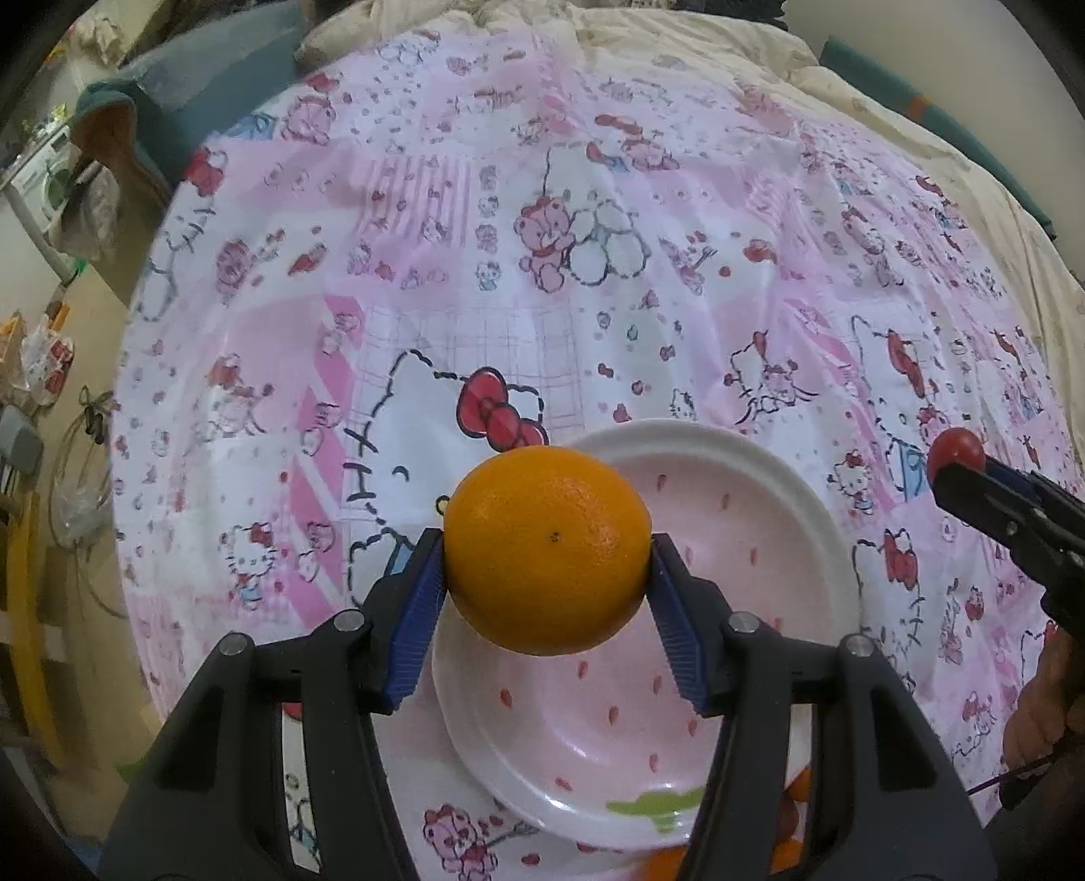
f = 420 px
Input: Report the depth value at the orange at x=548, y=533.
Output: That's 9.8cm.
Input: Report the depth value at the plate.
Output: That's 14.7cm.
Input: open gripper how much for the orange at x=548, y=533?
Output: I'd say 5.5cm.
